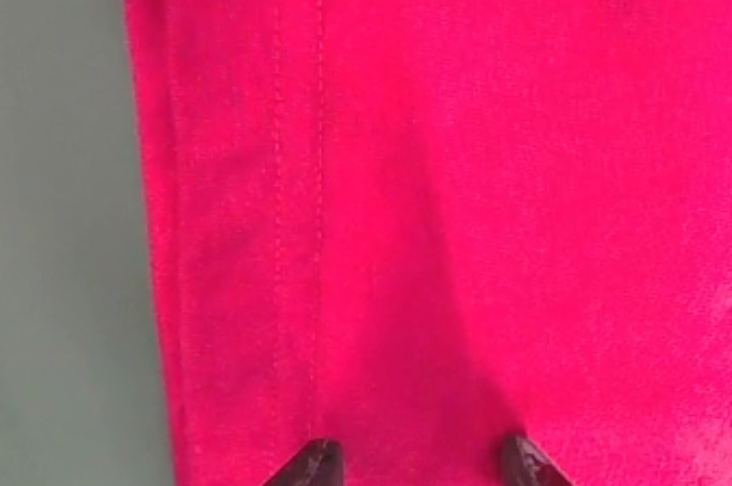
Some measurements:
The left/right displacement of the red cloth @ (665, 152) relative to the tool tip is 4 cm to the right.
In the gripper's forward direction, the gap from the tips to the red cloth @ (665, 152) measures 2 cm.
